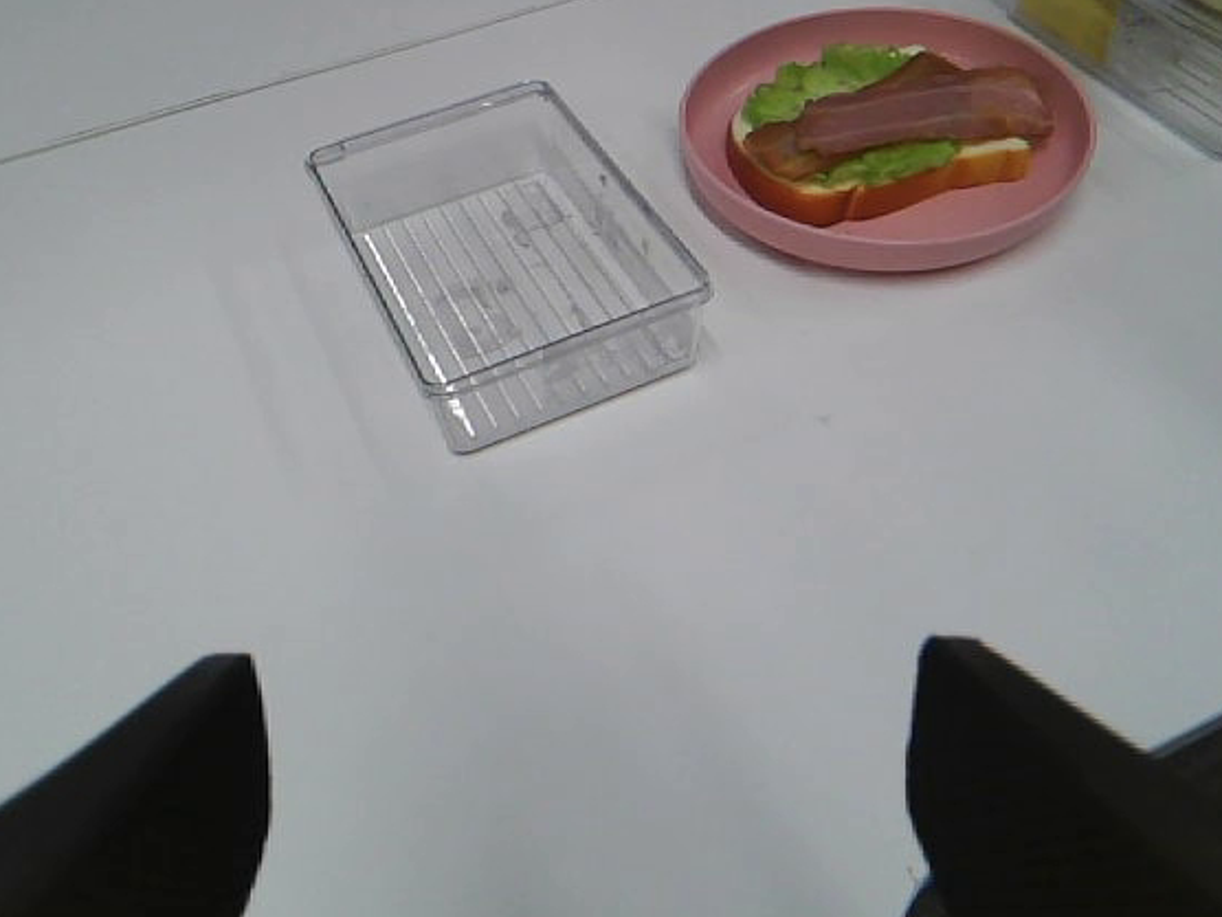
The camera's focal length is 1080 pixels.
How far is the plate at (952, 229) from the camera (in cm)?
53.9
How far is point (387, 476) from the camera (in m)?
0.47
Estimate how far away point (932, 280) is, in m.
0.53
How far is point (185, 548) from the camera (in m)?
0.45
